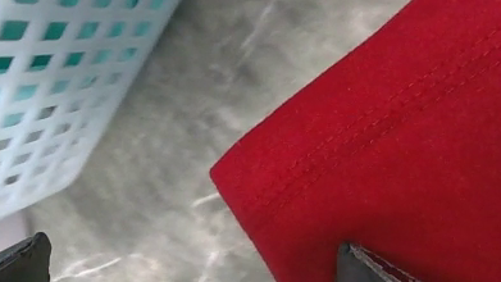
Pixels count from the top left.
> If you want to line up with the red cloth at (458,150), is it a left or a right move?
right
> how much further does the gripper need to advance to be level with the red cloth at (458,150)
Measure in metres.
roughly 0.011 m
